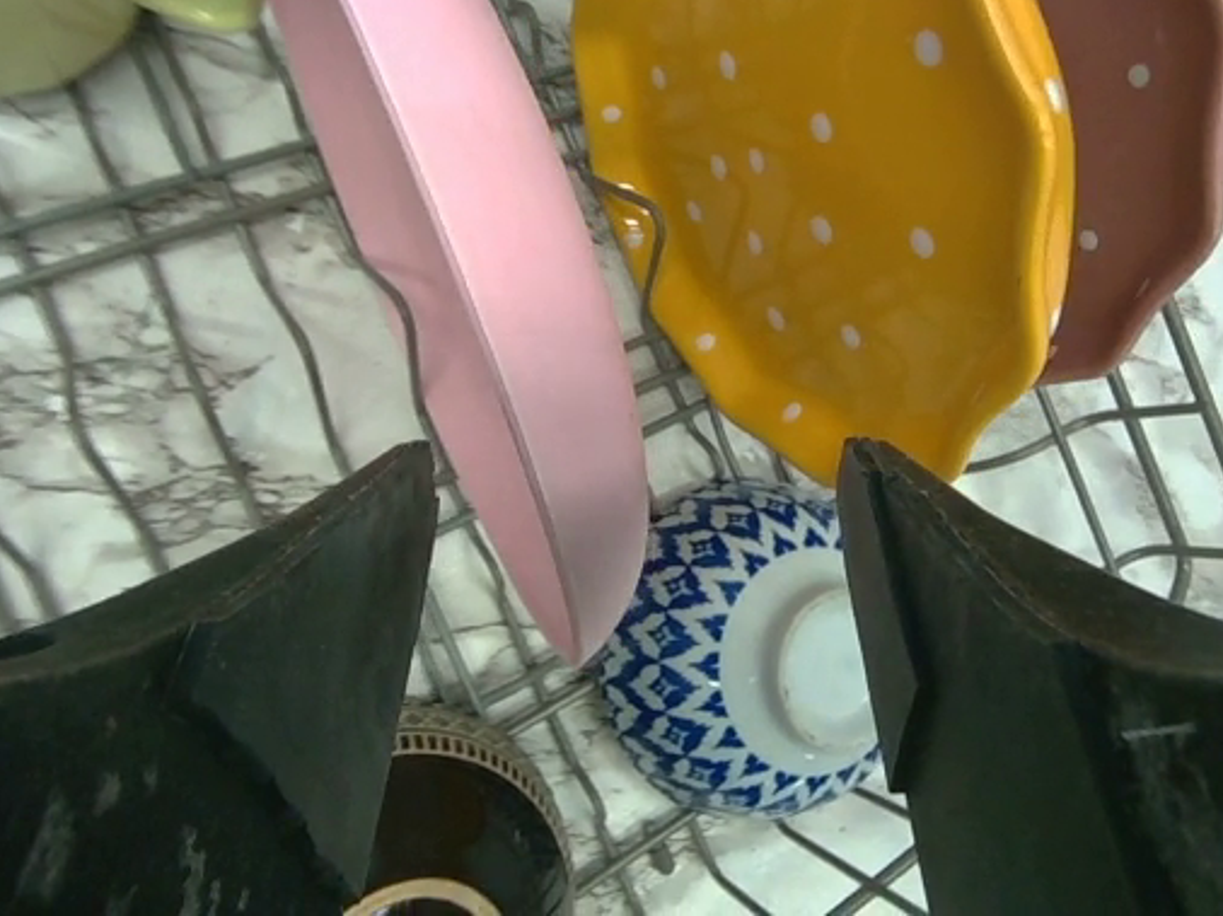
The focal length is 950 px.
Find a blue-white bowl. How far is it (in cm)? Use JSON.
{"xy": [728, 673], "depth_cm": 28.5}
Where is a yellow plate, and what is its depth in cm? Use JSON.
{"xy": [820, 68], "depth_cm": 24.2}
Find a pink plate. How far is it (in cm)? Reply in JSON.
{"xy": [426, 119], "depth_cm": 13.0}
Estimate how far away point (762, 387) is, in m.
0.317
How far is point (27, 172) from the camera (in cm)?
27.8
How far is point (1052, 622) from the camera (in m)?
0.078
